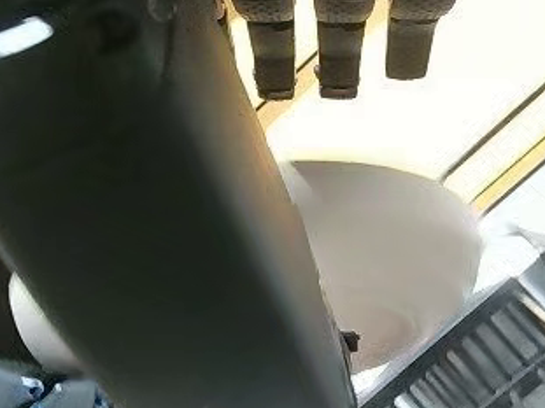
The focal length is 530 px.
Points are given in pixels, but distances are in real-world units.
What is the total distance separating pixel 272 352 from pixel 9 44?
0.156 ft

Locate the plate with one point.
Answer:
(384, 247)

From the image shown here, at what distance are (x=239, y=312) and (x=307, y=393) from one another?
21mm

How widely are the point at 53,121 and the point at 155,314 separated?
0.98 inches

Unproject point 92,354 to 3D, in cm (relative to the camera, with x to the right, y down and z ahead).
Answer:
(-2.2, 1.8, 6.5)

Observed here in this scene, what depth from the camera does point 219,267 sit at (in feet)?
0.202

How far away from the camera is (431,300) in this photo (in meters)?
0.217

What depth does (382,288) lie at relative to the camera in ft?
0.689

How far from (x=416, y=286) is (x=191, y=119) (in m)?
0.176

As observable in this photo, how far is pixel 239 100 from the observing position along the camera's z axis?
0.211ft

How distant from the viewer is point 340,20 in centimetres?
14.6

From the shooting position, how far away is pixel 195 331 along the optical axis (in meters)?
0.065

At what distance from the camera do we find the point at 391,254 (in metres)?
0.203

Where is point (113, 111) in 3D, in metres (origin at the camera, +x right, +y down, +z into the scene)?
(-0.015, -0.009, 0.051)

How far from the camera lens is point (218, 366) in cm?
6.9
